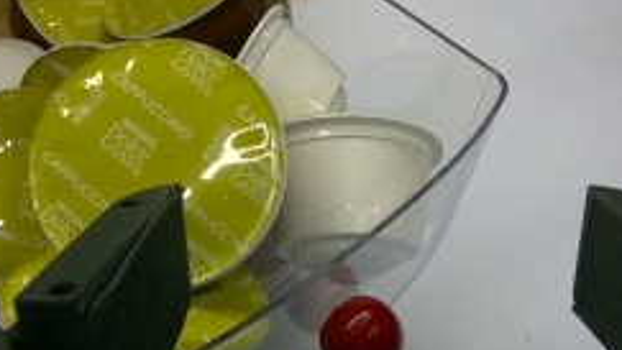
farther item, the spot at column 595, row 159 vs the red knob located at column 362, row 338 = the spot at column 595, row 159
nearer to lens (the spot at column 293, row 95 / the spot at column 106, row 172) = the spot at column 106, row 172
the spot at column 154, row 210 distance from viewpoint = 8.4 centimeters
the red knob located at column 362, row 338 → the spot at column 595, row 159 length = 26.2 centimeters
